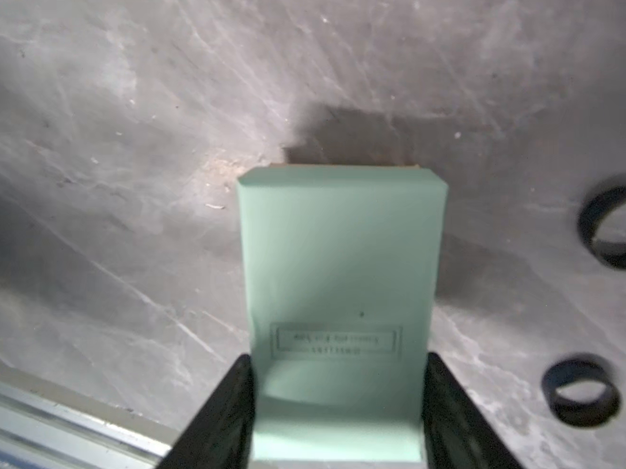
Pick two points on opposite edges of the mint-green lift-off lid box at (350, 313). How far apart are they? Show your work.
Physical size ≈ 4.9 cm
Opposite edges: (249, 312), (431, 314)
Size in the image = √((431 − 249)² + (314 − 312)²) = 182 px
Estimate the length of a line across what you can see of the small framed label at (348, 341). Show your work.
Physical size ≈ 3.5 cm
Opposite edges: (270, 340), (400, 342)
Size in the image = √((400 − 270)² + (342 − 340)²) = 130 px
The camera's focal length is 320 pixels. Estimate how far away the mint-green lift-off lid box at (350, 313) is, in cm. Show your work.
Distance from the camera = focal length × physical size / size in the image = 320 × 4.9 / 182 = 8.6 cm
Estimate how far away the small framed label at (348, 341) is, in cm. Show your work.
Distance from the camera = focal length × physical size / size in the image = 320 × 3.5 / 130 = 8.6 cm
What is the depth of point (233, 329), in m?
0.138
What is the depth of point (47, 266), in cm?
14.5
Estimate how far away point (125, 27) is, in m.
0.103
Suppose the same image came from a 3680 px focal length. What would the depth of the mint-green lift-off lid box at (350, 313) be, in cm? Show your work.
Distance from the camera = focal length × physical size / size in the image = 3680 × 4.9 / 182 = 99.1 cm
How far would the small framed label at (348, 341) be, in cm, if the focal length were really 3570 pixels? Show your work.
Distance from the camera = focal length × physical size / size in the image = 3570 × 3.5 / 130 = 96.1 cm
